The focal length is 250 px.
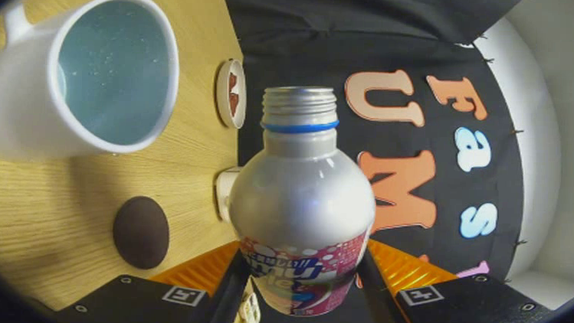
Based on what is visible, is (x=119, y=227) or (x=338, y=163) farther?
(x=119, y=227)

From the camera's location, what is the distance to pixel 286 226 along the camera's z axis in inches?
3.49

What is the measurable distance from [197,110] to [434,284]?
412mm

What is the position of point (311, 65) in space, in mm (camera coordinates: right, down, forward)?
(77, -358, 757)

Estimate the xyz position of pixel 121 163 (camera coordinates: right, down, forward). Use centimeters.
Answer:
(-14.6, 0.3, 18.7)

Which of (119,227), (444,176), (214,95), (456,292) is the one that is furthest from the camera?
(444,176)

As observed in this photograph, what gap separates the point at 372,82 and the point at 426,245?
0.630 m

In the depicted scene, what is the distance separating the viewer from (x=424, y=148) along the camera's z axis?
0.704 m

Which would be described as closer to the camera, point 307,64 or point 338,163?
point 338,163

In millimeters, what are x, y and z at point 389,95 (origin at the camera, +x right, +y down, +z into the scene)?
(330, -244, 735)

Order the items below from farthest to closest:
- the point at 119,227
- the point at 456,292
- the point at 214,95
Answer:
the point at 214,95, the point at 119,227, the point at 456,292

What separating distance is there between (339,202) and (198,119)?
1.210 ft

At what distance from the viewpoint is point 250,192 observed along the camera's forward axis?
0.096 metres

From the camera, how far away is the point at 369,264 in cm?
11.1

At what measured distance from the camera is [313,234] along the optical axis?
0.290 feet

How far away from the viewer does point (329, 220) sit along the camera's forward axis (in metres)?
0.089

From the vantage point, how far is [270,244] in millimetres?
93

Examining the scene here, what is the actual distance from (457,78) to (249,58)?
0.776 m

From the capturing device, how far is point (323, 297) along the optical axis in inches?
4.48

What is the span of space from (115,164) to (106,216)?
2.00 inches

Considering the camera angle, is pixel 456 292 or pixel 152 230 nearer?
pixel 456 292

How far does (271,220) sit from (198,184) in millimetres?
345

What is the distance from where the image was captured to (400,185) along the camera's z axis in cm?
69.0
